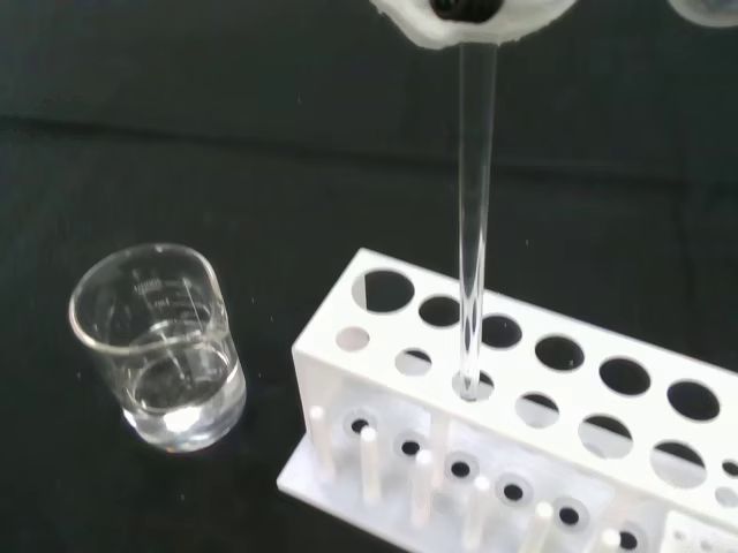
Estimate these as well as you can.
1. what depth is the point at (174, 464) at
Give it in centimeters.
38.4 centimeters
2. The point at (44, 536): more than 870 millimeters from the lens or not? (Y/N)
N
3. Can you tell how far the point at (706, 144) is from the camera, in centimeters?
55.1 centimeters
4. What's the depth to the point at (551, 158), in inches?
21.5 inches
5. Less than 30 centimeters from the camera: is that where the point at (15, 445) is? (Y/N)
N
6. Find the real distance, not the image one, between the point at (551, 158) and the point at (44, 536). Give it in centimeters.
42.1 centimeters
